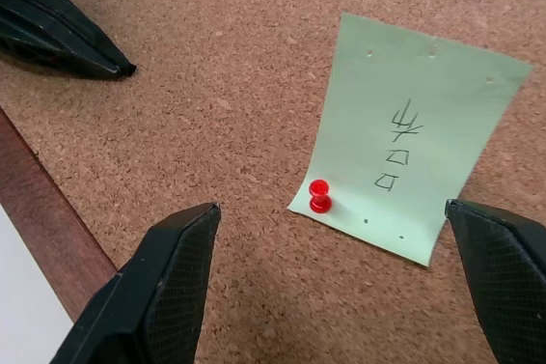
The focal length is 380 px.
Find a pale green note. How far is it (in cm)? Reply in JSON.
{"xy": [415, 104], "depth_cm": 11.5}
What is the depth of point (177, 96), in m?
0.164
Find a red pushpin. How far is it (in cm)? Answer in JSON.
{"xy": [321, 203], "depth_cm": 13.3}
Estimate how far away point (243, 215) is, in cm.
13.4
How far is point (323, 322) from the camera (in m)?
0.116
